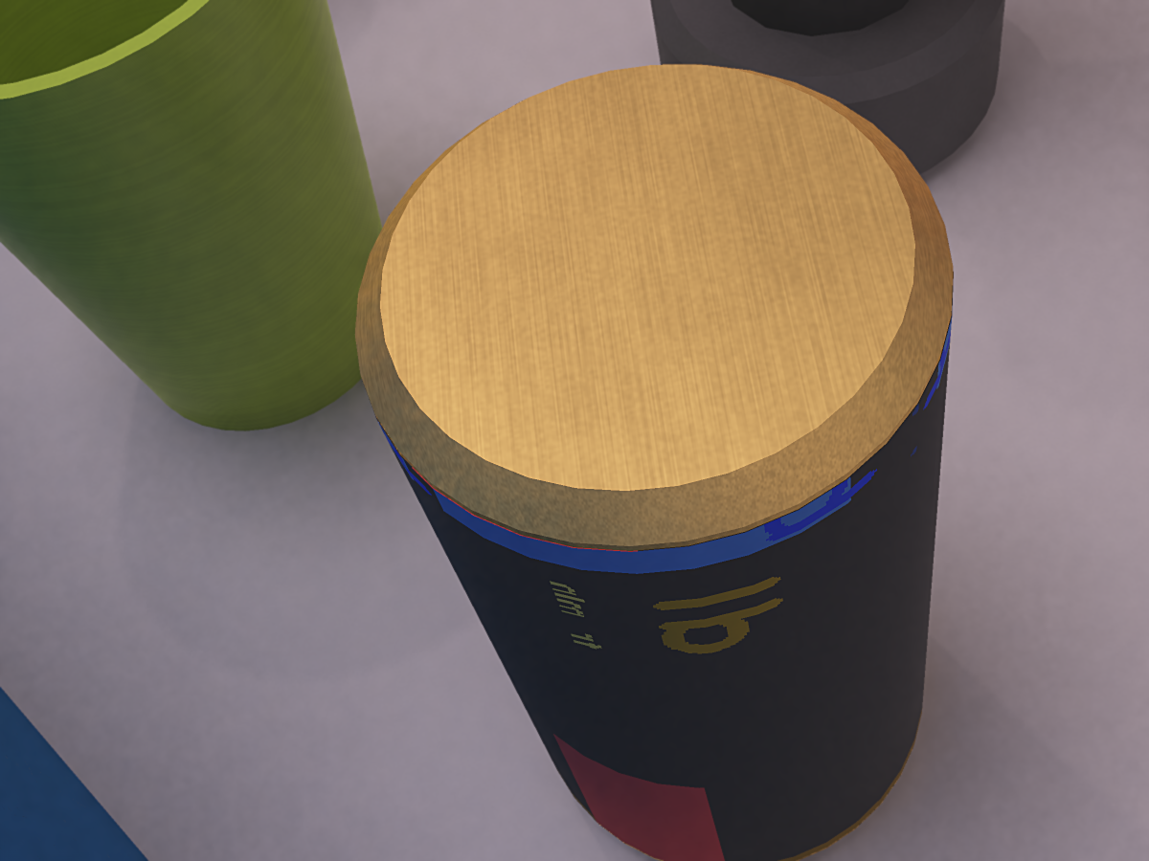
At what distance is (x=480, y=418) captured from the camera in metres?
0.154

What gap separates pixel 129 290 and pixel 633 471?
0.143m

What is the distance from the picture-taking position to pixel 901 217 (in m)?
0.158

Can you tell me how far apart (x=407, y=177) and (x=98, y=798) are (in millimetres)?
151

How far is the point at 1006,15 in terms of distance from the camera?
0.338m

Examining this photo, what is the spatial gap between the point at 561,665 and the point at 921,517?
47 millimetres

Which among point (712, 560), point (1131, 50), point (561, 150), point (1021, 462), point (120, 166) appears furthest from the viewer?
point (1131, 50)

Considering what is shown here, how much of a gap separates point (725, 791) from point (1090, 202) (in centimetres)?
16.2

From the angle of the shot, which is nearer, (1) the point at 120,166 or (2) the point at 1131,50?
(1) the point at 120,166

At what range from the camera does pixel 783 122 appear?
0.552 feet

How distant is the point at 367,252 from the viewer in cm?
29.4

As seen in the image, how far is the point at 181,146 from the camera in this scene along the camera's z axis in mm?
233

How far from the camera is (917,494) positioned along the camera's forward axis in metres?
0.169

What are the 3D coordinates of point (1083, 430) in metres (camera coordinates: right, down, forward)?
(0.095, 0.000, 0.279)

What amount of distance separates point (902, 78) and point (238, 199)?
129mm

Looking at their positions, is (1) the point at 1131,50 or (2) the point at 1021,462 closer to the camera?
(2) the point at 1021,462

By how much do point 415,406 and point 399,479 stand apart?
0.144 metres

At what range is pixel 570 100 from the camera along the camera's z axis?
6.92 inches

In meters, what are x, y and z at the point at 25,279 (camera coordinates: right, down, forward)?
(-0.127, -0.035, 0.345)

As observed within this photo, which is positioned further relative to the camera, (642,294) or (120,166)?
(120,166)

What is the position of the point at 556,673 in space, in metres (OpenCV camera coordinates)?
(-0.002, 0.030, 0.185)

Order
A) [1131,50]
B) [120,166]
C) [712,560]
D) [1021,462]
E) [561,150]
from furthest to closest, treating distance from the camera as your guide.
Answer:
[1131,50], [1021,462], [120,166], [561,150], [712,560]

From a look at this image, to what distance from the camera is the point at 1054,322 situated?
292mm
